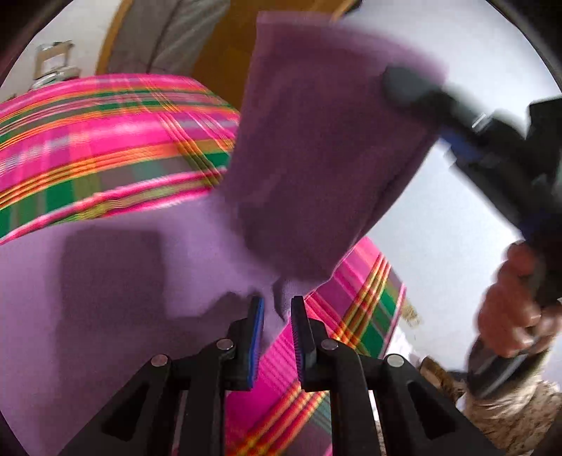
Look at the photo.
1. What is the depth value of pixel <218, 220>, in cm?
17.3 centimetres
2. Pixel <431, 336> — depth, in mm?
976 millimetres
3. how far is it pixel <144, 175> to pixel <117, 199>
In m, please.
0.044 metres
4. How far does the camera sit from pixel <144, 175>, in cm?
18.0 centimetres
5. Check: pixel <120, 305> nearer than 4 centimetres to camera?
nope
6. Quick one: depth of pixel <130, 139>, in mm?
195 millimetres
